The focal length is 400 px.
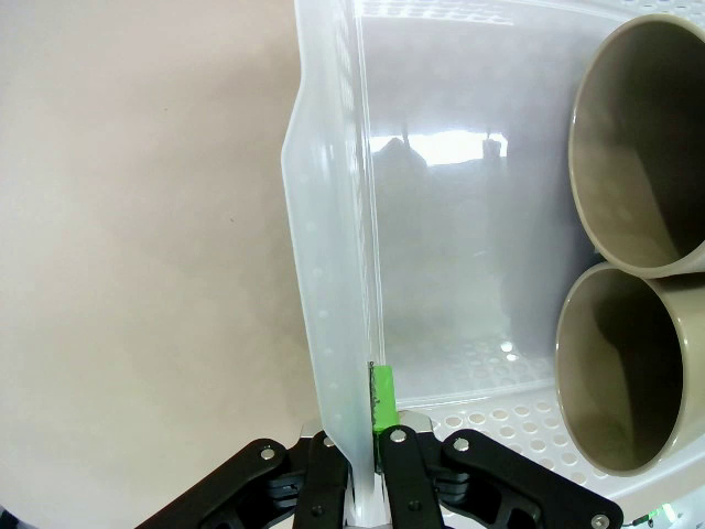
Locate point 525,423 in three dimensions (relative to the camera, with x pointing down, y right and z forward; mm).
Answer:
(76, 92, 179)

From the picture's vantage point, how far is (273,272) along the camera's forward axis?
0.553ft

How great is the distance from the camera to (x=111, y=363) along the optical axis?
17.5 cm

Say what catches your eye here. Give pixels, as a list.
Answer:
- thin wall [331, 276]

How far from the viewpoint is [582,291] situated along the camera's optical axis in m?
0.163

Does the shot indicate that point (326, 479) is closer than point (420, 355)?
Yes

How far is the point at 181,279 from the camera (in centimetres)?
16.5

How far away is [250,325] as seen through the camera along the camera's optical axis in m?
0.176

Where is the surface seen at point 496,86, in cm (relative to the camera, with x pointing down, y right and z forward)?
(-7.6, 6.2, 14.3)

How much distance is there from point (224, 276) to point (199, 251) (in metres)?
0.015

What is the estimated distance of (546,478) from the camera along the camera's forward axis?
0.245ft

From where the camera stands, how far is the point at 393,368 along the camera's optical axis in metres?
0.194

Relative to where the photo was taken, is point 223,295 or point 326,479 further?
point 223,295

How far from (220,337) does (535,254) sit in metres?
0.150

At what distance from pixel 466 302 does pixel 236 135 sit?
12.2 centimetres

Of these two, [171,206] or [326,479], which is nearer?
[326,479]

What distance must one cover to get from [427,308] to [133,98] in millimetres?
155

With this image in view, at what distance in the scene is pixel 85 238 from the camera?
15.3 centimetres
